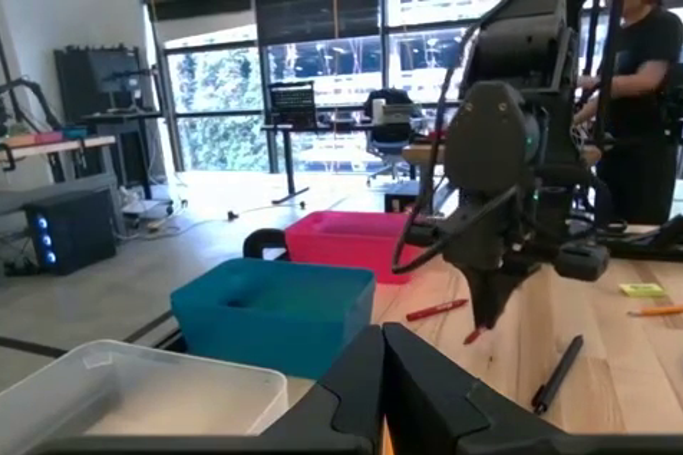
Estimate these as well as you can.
**What's the left-right separation from the fingertips to the blue bin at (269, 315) (millimetres)?**
left by 70 mm

**Sideways distance, fingertips to the red crayon at (444, 307) (millimetres)?**
right by 114 mm

**What's the forward offset of the red crayon at (444, 307) from the fingertips along the tool axis (millimetres)?**
395 mm

